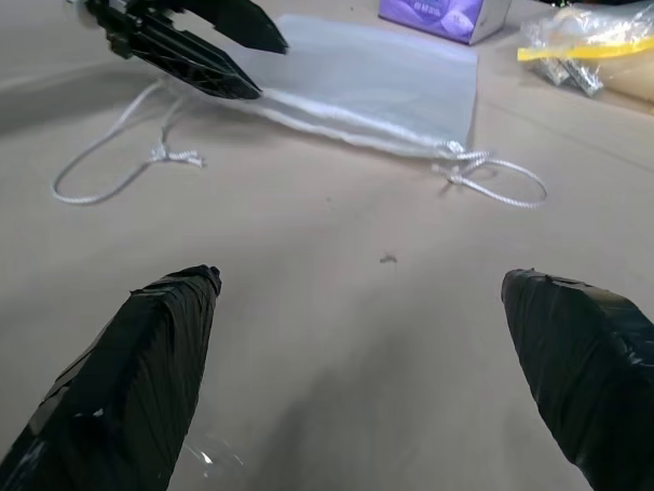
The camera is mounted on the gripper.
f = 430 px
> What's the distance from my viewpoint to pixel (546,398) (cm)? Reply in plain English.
The camera is separated from pixel (546,398) by 8.2 centimeters.
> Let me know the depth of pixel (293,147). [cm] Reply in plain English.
Pixel (293,147) lies at roughly 26.2 centimeters from the camera.
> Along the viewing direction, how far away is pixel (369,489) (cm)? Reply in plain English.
The camera sees pixel (369,489) at a depth of 12.5 centimeters.
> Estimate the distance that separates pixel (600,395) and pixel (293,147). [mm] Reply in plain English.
The Euclidean distance from pixel (600,395) to pixel (293,147) measures 222 millimeters.
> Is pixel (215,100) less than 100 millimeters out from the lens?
No
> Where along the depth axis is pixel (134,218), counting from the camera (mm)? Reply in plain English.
In this image, the depth of pixel (134,218) is roughly 204 millimeters.
